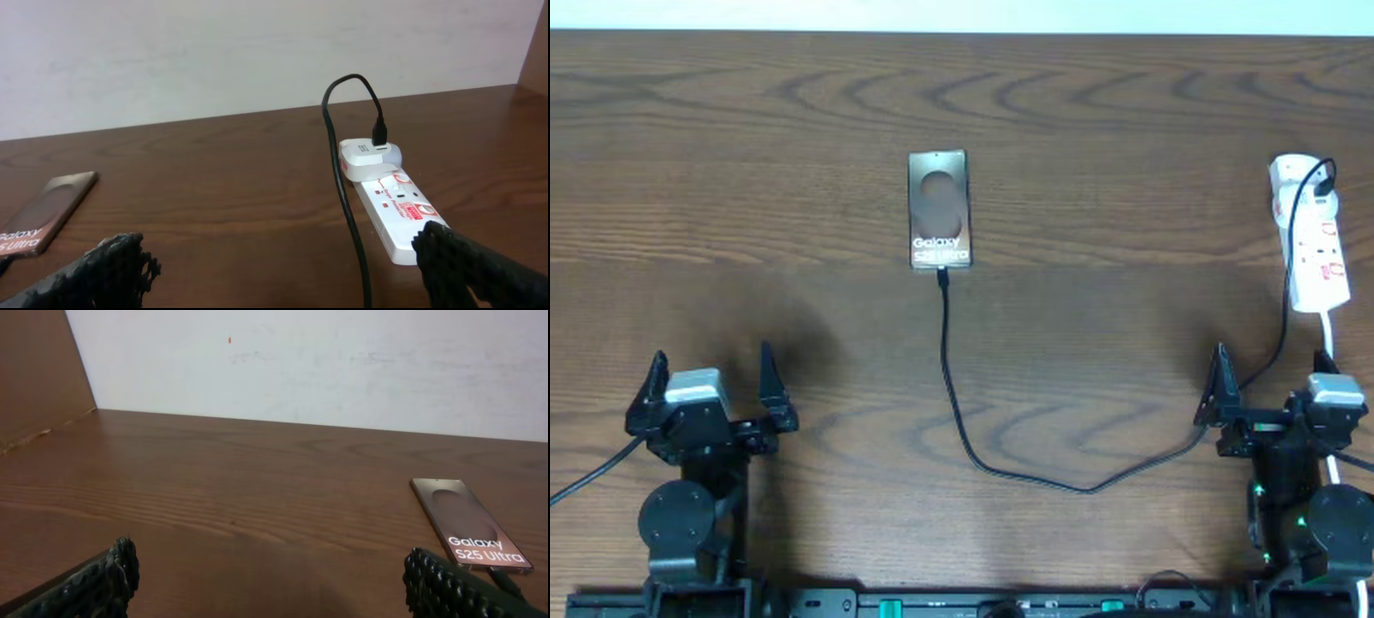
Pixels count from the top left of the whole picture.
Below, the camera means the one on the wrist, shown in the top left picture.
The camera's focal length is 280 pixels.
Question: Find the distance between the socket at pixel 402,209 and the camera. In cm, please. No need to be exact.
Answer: About 29 centimeters.

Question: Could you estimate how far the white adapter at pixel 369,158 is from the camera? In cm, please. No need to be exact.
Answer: Estimated at 33 centimeters.

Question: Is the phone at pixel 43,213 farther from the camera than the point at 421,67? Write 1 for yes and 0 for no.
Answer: 0

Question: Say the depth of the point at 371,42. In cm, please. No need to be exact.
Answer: 55 centimeters, roughly.

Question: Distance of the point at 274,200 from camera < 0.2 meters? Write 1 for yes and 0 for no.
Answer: 0

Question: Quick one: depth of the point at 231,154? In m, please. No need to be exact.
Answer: Looks like 0.48 meters.

